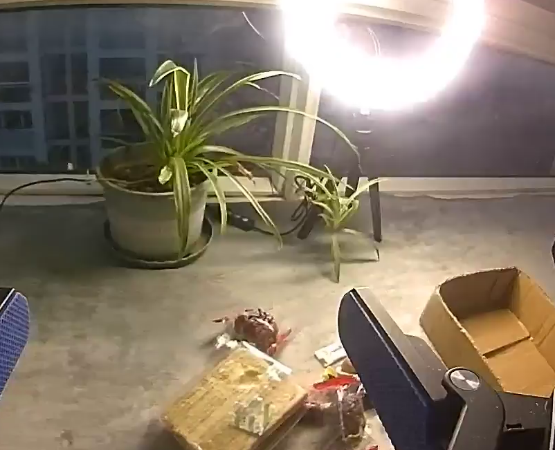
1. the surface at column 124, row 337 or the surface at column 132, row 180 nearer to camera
the surface at column 124, row 337
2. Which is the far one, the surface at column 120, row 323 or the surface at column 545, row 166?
the surface at column 545, row 166
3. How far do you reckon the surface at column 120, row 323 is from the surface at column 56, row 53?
16.6 inches
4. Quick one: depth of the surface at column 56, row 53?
21.6 inches
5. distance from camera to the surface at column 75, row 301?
18.1 inches
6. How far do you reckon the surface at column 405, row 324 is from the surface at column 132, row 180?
16.0 inches
